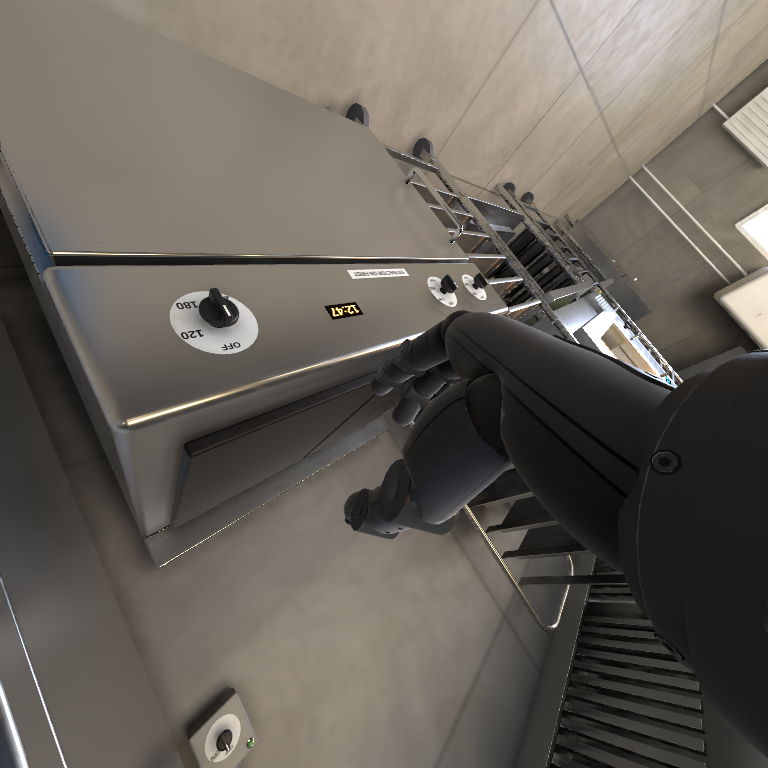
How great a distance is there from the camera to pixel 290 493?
98.6 cm

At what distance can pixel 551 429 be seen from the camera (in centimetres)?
6.2

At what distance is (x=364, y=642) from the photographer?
89.4 centimetres

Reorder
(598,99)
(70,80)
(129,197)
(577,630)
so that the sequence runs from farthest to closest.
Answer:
(598,99) > (577,630) > (70,80) > (129,197)

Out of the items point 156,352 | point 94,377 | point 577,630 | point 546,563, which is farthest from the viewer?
point 546,563

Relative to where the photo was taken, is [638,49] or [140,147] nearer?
[140,147]

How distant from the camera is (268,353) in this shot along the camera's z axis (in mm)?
325

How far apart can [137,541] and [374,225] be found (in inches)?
36.93

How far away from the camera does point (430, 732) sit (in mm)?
874

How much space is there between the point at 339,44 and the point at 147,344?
1.04 metres

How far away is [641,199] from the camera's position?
3.23 metres

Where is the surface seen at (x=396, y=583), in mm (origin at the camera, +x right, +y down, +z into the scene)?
(43, 692, 1030)

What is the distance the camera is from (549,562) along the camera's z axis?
1.49 metres

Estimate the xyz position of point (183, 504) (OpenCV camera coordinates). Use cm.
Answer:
(-34.1, 20.5, 50.5)

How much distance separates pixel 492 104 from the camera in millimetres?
1285

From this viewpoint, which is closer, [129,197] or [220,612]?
[129,197]

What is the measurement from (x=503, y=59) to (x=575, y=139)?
1.17 metres

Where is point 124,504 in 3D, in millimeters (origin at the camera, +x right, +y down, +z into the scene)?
(-661, 307, 758)

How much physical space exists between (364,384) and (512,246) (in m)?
2.09

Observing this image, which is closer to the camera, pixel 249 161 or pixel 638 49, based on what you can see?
pixel 249 161

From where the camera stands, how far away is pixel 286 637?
0.80 metres

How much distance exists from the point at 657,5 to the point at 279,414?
93.58 inches

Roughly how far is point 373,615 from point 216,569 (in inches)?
19.72
